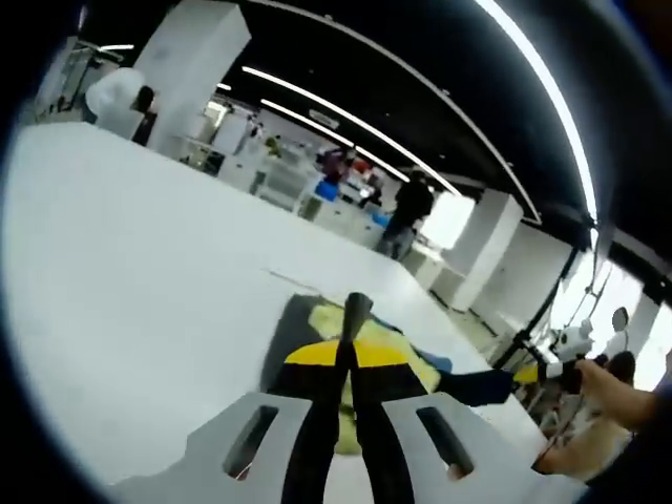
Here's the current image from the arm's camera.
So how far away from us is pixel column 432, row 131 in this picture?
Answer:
3.558 meters
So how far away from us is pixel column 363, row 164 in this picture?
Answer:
5.398 meters
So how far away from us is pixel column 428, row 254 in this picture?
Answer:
3.074 meters
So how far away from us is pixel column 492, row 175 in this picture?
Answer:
3.625 meters
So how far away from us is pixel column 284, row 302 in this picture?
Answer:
0.401 meters
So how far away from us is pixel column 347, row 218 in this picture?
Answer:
2.491 meters
